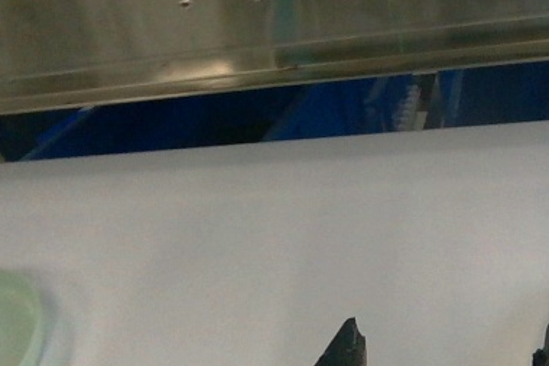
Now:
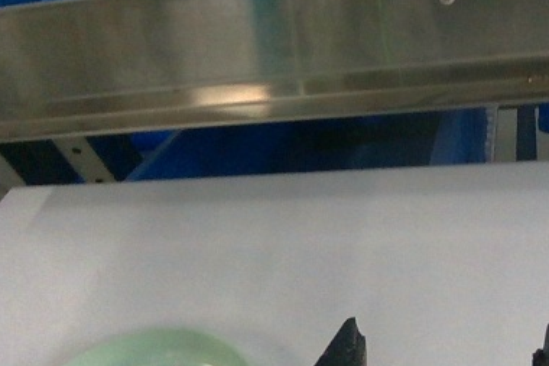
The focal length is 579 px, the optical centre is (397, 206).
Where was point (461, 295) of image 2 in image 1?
[219, 245]
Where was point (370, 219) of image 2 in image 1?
[173, 188]
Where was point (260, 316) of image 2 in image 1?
[65, 263]
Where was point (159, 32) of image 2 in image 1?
out of view
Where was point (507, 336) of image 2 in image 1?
[242, 274]
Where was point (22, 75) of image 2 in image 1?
out of view
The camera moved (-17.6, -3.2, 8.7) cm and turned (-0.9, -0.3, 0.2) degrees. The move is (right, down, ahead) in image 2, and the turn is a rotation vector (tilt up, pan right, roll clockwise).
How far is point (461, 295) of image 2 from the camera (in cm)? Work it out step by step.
Same point in image 1: (219, 245)
Lens distortion: small
Without the rotation = (219, 245) rotated by (0.9, 0.3, -0.2) degrees = (223, 236)
Shift in x = 223 - 461 = -238 px
Pixels from centre = 223 - 397 = -174 px
Depth = (focal length * move right - pixels from centre * move ahead) / shift = (579 * (-17.6) - (-174) * 8.7) / (-238) = (-10190.4 - (-1513.8)) / (-238) = -8676.6 / (-238) = 36.5 cm
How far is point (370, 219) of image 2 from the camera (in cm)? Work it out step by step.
Same point in image 1: (173, 188)
Lens distortion: small
Without the rotation = (173, 188) rotated by (0.9, 0.3, -0.2) degrees = (176, 180)
Shift in x = 176 - 370 = -194 px
Pixels from centre = 176 - 397 = -221 px
Depth = (focal length * move right - pixels from centre * move ahead) / shift = (579 * (-17.6) - (-221) * 8.7) / (-194) = (-10190.4 - (-1922.7)) / (-194) = -8267.7 / (-194) = 42.6 cm
